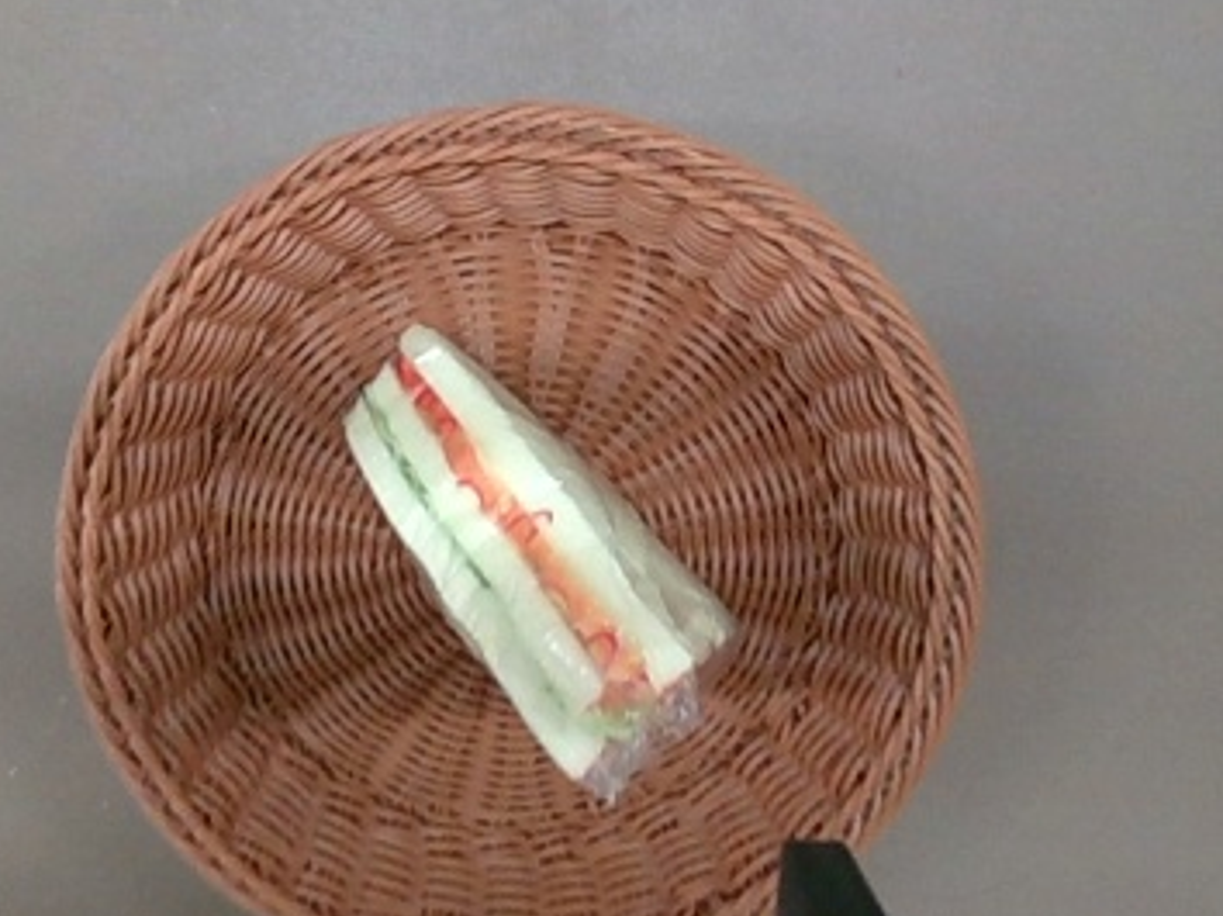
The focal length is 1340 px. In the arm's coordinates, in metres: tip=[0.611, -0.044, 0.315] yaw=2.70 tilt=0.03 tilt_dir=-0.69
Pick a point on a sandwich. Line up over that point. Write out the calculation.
Sandwich: pixel (533, 561)
Going straight down, the gripper lands at: (471, 481)
Gap right in the picture ≈ 0.018 m
Gap up in the picture ≈ -0.019 m
Picture right, in the arm's axes = (cos(yaw), sin(yaw)) = (cos(2.70), sin(2.70)) = (-0.904, 0.427)
Picture up, in the arm's axes = (-sin(yaw), cos(yaw)) = (-0.427, -0.904)
Move = gap right * picture right + gap up * picture up = 0.018 * (-0.904, 0.427) + (-0.019) * (-0.427, -0.904) = (-0.008, 0.025) m
Goal = tip + move = (0.611, -0.044) + (-0.008, 0.025) = (0.603, -0.019) m
Distance to move = sqrt((-0.008)^2 + 0.025^2) = 0.026 m
Lined up already (within 0.02 m)? 0.026 >= 0.02, so no
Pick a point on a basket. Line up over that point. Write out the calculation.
Basket: pixel (209, 620)
Going straight down, the gripper lands at: (471, 481)
Gap right in the picture ≈ -0.097 m
Gap up in the picture ≈ -0.062 m
Picture right, in the arm's axes = (cos(yaw), sin(yaw)) = (cos(2.70), sin(2.70)) = (-0.904, 0.427)
Picture up, in the arm's axes = (-sin(yaw), cos(yaw)) = (-0.427, -0.904)
Move = gap right * picture right + gap up * picture up = -0.097 * (-0.904, 0.427) + (-0.062) * (-0.427, -0.904) = (0.114, 0.015) m
Goal = tip + move = (0.611, -0.044) + (0.114, 0.015) = (0.725, -0.029) m
Distance to move = sqrt(0.114^2 + 0.015^2) = 0.115 m
Lined up already (within 0.02 m)? 0.115 >= 0.02, so no
